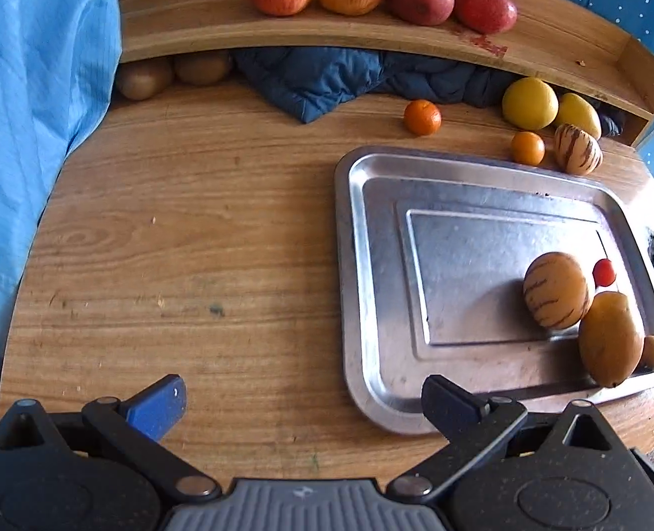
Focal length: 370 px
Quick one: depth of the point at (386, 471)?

The point at (386, 471) is at a depth of 18 centimetres.

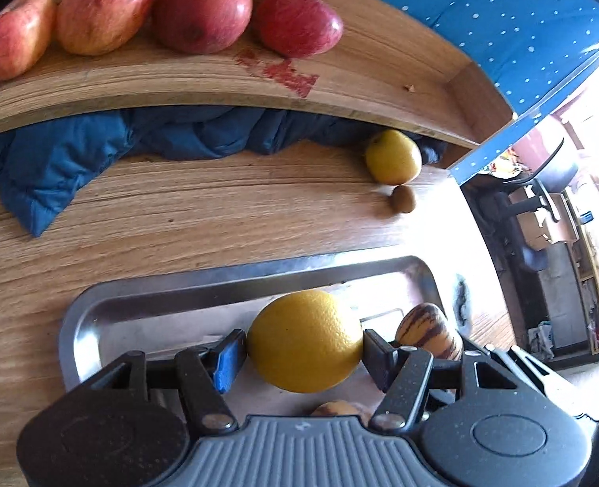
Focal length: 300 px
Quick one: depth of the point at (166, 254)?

The point at (166, 254) is at a depth of 17 centimetres.

